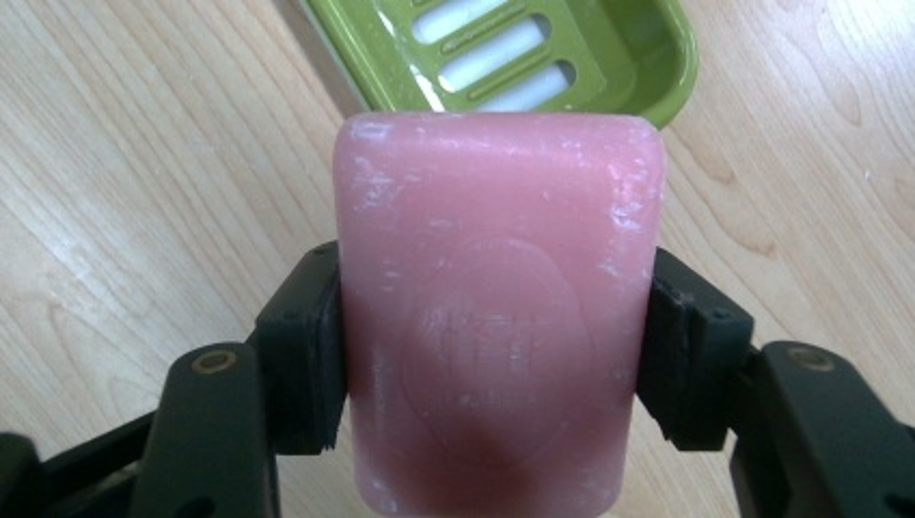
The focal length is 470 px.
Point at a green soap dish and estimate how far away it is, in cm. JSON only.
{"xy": [430, 55], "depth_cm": 13.5}
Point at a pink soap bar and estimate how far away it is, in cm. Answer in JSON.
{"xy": [499, 203], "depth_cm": 6.9}
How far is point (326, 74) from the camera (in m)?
0.155
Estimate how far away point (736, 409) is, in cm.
7.3
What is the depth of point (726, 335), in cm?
7.1
